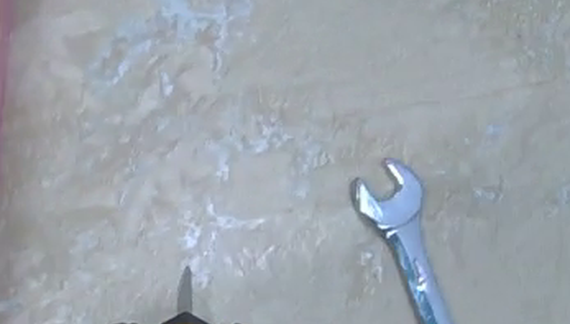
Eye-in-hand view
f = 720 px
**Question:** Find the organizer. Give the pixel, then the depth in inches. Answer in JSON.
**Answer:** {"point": null, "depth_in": null}

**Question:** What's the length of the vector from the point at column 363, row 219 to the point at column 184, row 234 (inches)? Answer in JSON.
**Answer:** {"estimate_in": 2.6}

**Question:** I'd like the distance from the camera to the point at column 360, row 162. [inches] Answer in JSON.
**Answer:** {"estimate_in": 10.6}

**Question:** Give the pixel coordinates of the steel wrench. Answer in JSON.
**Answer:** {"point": [426, 291]}

